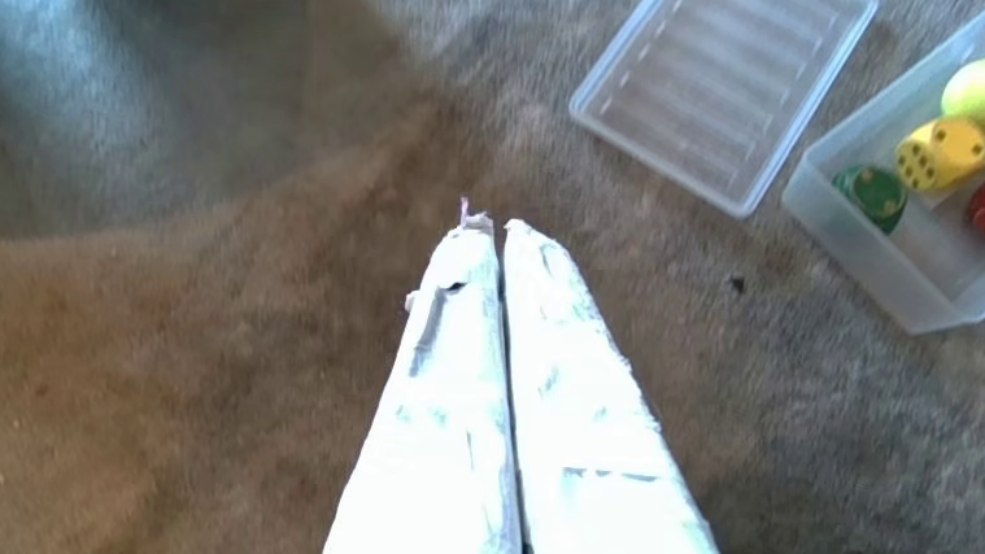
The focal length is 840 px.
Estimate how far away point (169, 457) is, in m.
0.673
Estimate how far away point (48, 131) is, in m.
0.764
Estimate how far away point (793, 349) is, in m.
0.697
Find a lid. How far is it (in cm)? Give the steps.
Position in the image: (706, 83)
Edge pixels: (639, 6), (813, 112)
Size in the image = √((813 - 639)² + (112 - 6)²) = 204 px
True size ≈ 18.8 cm
Depth = focal length · true size / size in the image = 840 · 18.8 / 204 = 77.4 cm
